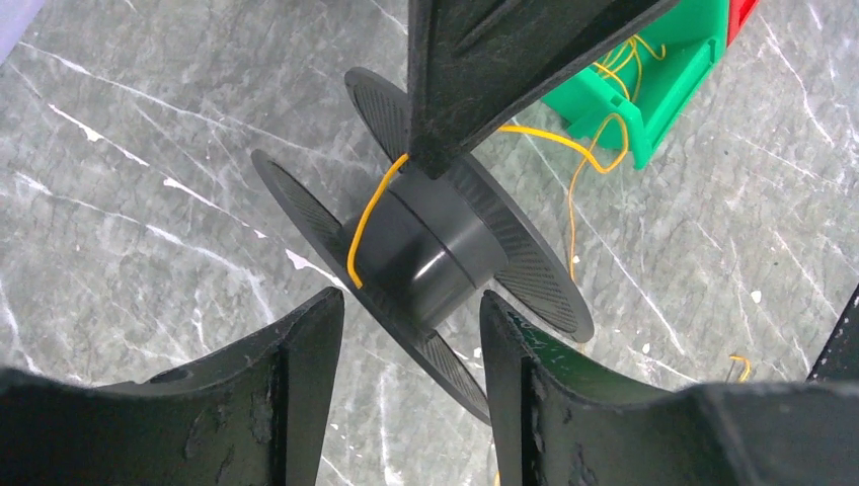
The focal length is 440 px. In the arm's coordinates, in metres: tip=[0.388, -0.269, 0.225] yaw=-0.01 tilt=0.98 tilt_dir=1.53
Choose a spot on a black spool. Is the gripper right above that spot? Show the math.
Black spool: at (452, 237)
Spot straight below the gripper: (411, 293)
Offset right in the image ≈ 0.020 m
Offset up in the image ≈ 0.028 m
Image right, in the arm's axes = (cos(yaw), sin(yaw)) = (cos(-0.01), sin(-0.01)) = (1.000, -0.010)
Image up, in the arm's axes = (-sin(yaw), cos(yaw)) = (0.010, 1.000)
Move = offset right * image right + offset up * image up = 0.020 * (1.000, -0.010) + 0.028 * (0.010, 1.000) = (0.020, 0.028) m
New position = tip + move = (0.388, -0.269) + (0.020, 0.028) = (0.408, -0.241) m
Distance to move = sqrt(0.020^2 + 0.028^2) = 0.034 m
Lined up (within 0.02 m)? 0.034 >= 0.02, so no
